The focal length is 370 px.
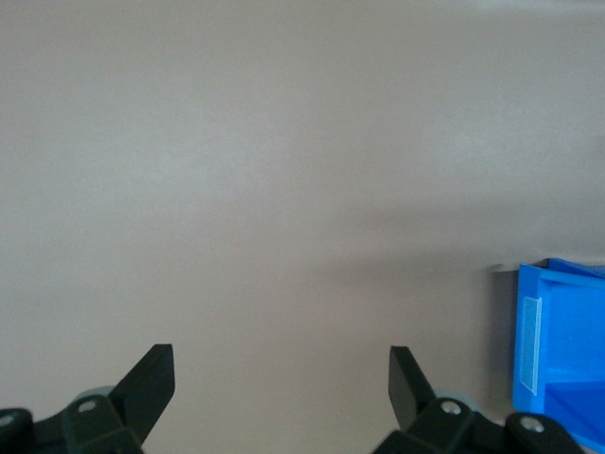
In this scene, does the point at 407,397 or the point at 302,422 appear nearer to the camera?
the point at 407,397

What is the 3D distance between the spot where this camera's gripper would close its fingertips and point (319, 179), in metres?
0.45

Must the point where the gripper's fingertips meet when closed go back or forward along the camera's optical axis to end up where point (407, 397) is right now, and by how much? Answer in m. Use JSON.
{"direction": "back", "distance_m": 0.042}

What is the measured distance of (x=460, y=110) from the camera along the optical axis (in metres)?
0.57

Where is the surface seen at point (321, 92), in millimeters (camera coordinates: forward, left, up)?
(575, -26, 218)

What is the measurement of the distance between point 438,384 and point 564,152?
43.2cm

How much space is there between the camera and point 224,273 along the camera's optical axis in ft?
1.99

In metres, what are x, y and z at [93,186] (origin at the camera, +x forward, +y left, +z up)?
(0.593, 0.346, 0.072)

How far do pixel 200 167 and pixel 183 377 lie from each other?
0.36 m

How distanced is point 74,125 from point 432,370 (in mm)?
715

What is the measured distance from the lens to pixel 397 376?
0.14 m

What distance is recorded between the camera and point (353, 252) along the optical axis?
1.970 ft

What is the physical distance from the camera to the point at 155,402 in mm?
134

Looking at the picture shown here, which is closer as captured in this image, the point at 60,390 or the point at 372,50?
the point at 372,50

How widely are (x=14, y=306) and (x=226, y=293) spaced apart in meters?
0.36

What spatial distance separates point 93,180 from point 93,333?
26.0 centimetres

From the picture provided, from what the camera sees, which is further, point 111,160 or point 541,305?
point 111,160

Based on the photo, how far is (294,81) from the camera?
572 millimetres

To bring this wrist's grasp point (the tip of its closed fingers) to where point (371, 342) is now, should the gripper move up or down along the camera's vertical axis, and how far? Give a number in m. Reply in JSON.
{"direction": "down", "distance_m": 0.126}

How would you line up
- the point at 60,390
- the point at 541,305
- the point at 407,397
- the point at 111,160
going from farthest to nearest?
the point at 60,390
the point at 111,160
the point at 541,305
the point at 407,397

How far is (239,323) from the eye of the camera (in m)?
0.62

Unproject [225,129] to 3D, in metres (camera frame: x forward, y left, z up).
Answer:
(0.581, 0.127, 0.162)

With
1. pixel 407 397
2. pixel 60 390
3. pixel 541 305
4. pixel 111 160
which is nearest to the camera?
pixel 407 397

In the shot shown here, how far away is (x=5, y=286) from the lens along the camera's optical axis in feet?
2.02

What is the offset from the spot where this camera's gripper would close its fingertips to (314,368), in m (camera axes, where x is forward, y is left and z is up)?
(0.459, -0.026, -0.172)

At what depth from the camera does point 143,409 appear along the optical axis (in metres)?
0.12

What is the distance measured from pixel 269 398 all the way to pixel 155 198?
1.281ft
